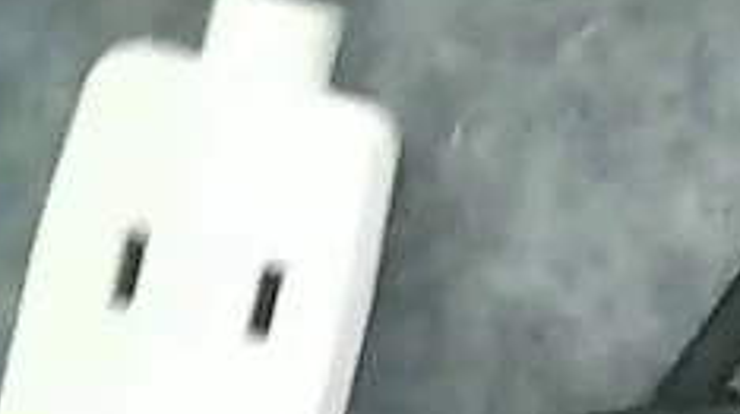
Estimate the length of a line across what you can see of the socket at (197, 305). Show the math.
Actual span ≈ 3.0 cm
Endpoints: (31, 266), (363, 345)
Apparent span = √((363 − 31)² + (345 − 266)²) = 341 px
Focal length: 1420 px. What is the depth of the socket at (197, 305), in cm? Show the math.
Depth = focal length × actual span / apparent span = 1420 × 3.0 / 341 = 12.5 cm
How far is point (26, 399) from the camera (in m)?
0.126
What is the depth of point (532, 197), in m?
0.141
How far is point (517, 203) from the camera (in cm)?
14.1
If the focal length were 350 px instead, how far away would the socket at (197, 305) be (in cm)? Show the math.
Depth = focal length × actual span / apparent span = 350 × 3.0 / 341 = 3.1 cm
